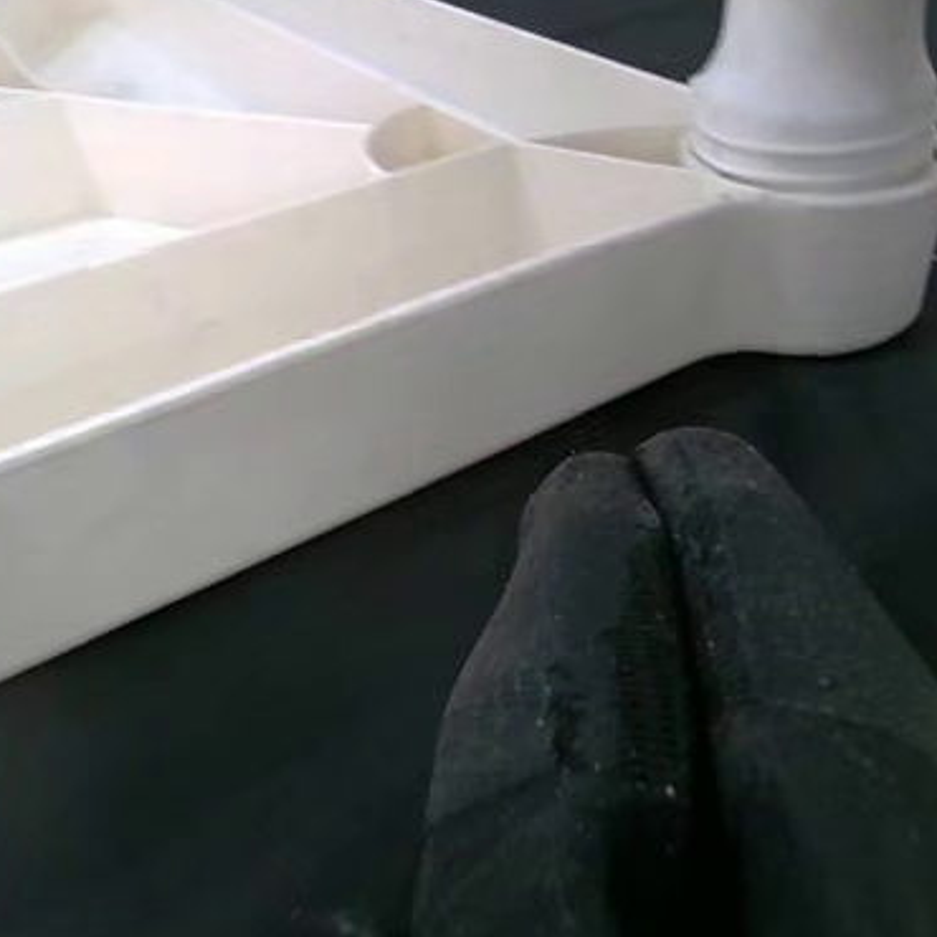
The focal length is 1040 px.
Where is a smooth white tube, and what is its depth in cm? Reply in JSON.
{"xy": [819, 92], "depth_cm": 18.1}
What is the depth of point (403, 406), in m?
0.161
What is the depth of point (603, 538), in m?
0.075
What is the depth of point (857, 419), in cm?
18.5
